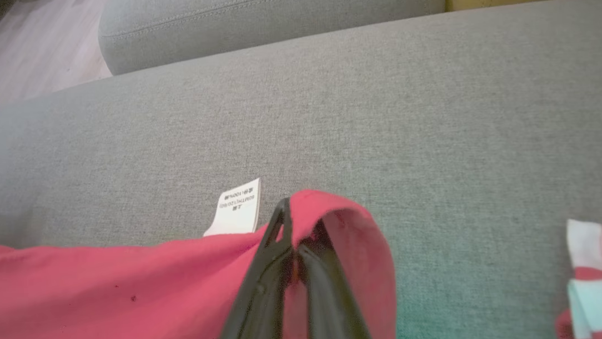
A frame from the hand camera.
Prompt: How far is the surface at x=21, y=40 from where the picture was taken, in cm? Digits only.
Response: 134.0

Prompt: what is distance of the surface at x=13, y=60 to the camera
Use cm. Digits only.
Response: 125.8

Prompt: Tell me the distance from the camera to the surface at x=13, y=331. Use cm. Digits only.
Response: 13.9

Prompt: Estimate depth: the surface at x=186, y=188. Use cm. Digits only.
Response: 19.0

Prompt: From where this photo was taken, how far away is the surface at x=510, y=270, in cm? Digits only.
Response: 13.1

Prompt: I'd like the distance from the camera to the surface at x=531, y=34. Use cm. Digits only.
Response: 19.7

